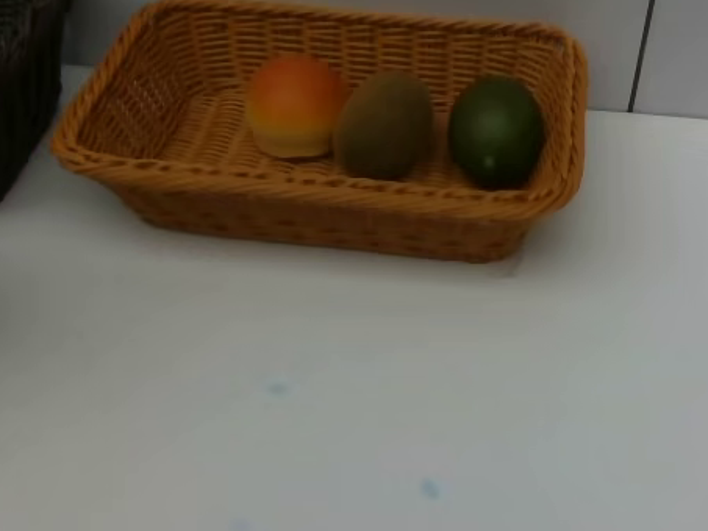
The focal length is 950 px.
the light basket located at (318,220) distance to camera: 55 centimeters
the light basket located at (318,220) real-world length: 30 centimeters
